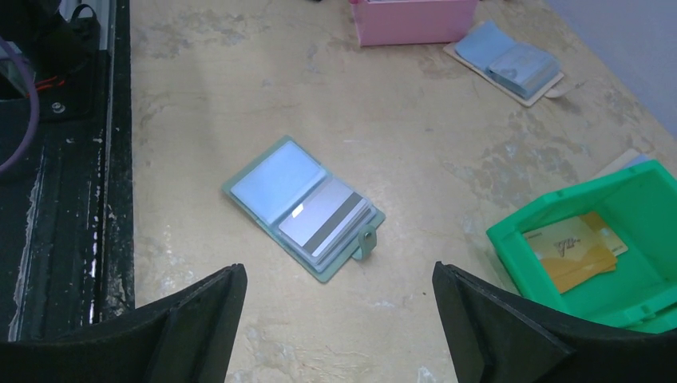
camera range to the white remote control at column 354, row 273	not visible
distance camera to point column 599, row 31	54.5 cm
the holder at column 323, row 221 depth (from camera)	37.1 cm
